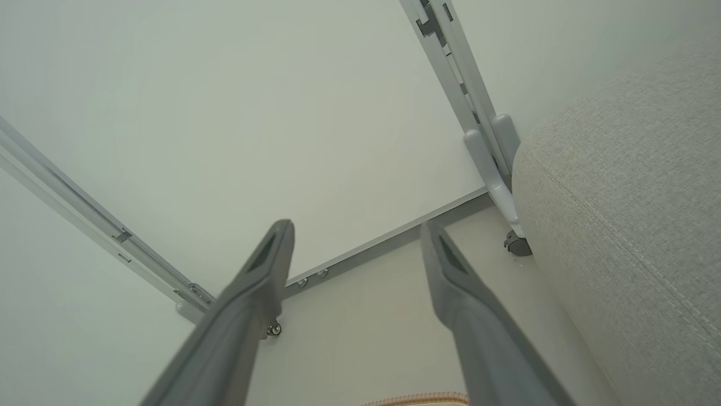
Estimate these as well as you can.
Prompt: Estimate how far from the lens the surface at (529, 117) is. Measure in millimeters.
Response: 732 millimeters

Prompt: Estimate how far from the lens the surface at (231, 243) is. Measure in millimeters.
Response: 942 millimeters

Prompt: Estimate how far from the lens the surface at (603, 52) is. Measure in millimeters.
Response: 660 millimeters

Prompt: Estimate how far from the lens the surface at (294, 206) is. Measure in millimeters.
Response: 873 millimeters

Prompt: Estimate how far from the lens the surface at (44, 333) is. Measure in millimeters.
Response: 604 millimeters

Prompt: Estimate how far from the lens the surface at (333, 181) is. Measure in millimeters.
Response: 829 millimeters

